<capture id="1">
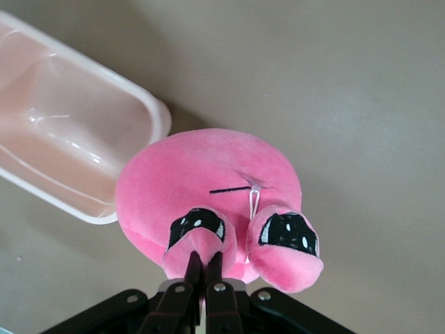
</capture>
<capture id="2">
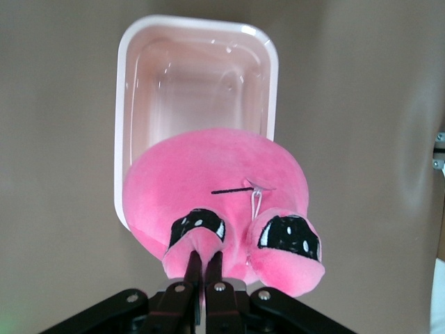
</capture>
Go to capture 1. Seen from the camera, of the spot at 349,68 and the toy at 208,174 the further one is the spot at 349,68.
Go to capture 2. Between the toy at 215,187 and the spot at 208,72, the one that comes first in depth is the toy at 215,187.
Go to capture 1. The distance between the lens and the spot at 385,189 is 20.3 inches.
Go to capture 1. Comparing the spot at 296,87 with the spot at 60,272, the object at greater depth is the spot at 60,272.
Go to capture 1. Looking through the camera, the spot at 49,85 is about 20.9 inches away.
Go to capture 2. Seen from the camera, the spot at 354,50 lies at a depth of 21.4 inches.
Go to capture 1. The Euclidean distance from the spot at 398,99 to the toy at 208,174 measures 17.0 inches.
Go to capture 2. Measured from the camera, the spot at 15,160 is 20.4 inches away.
